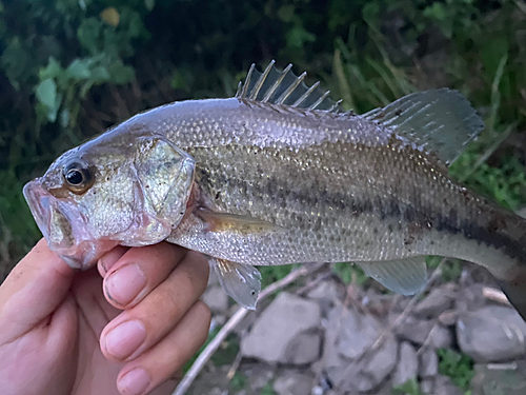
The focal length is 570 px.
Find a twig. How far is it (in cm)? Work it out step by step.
Pixel: (401, 315)
Edge pixels: (358, 361), (445, 258)
Size in pixels = sqrt((445 - 358)**2 + (361 - 258)**2) = 135 px
Actual size ~ 18.5 cm
Depth = focal length * actual size / size in pixels = 570 * 18.5 / 135 = 78.1 cm
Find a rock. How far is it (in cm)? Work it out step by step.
Pixel: (285, 332)
Edge pixels: (243, 355), (320, 313)
Size in pixels = sqrt((320 - 243)**2 + (355 - 313)**2) = 88 px
Actual size ~ 12.3 cm
Depth = focal length * actual size / size in pixels = 570 * 12.3 / 88 = 79.7 cm
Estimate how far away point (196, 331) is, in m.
0.497
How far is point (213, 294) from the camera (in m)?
0.907
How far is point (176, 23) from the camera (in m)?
0.914
